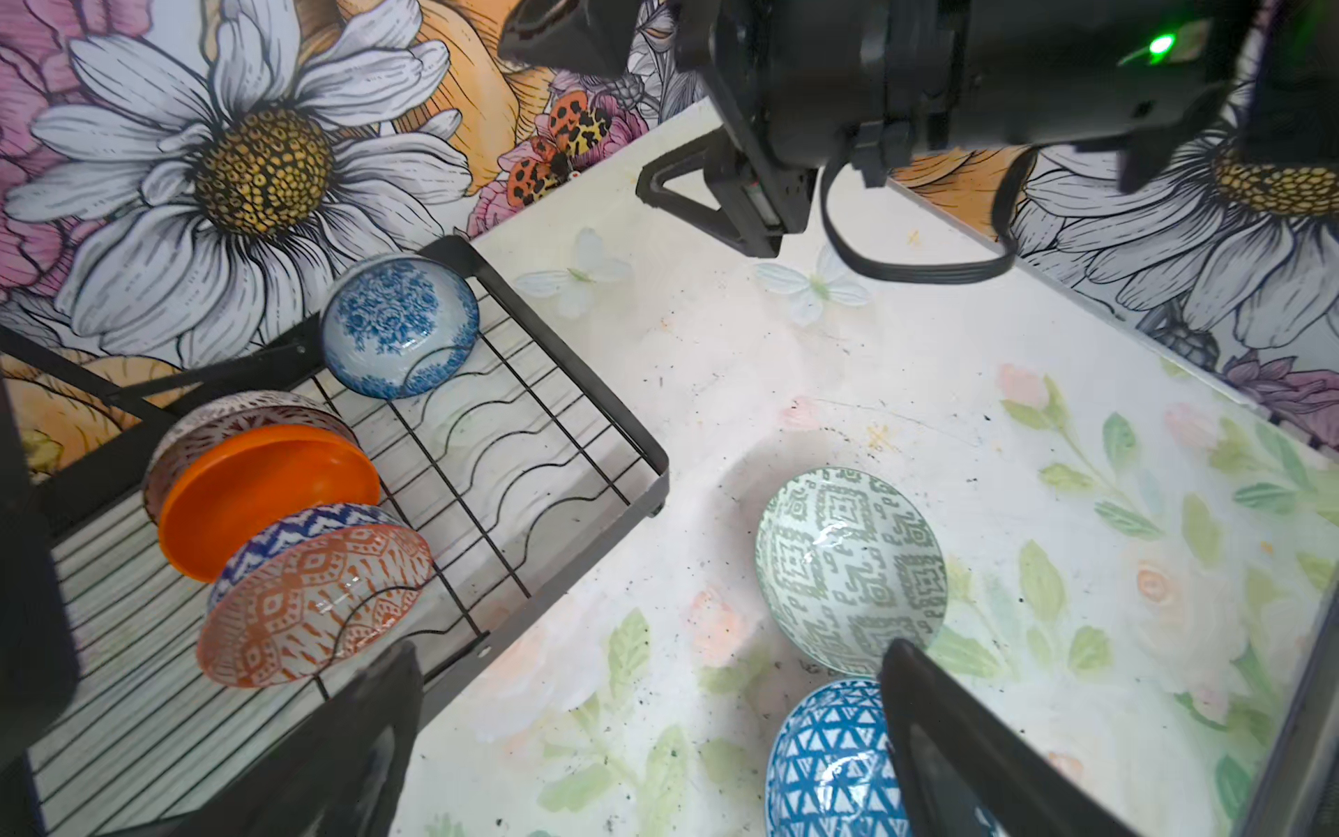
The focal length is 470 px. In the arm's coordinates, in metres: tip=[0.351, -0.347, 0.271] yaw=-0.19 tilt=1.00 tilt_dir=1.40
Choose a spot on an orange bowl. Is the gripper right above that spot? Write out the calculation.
Orange bowl: pixel (281, 469)
Going straight down, the gripper lands at: (658, 692)
Gap right in the image ≈ -0.239 m
Gap up in the image ≈ 0.118 m
Image right, in the arm's axes = (cos(yaw), sin(yaw)) = (cos(-0.19), sin(-0.19)) = (0.982, -0.189)
Image up, in the arm's axes = (-sin(yaw), cos(yaw)) = (0.189, 0.982)
Move = gap right × image right + gap up × image up = -0.239 × (0.982, -0.189) + 0.118 × (0.189, 0.982) = (-0.212, 0.161) m
New position = tip + move = (0.351, -0.347) + (-0.212, 0.161) = (0.139, -0.186) m
Distance to move = √((-0.212)² + 0.161²) = 0.266 m
Lined up (within 0.02 m)? 0.266 ≥ 0.02, so no
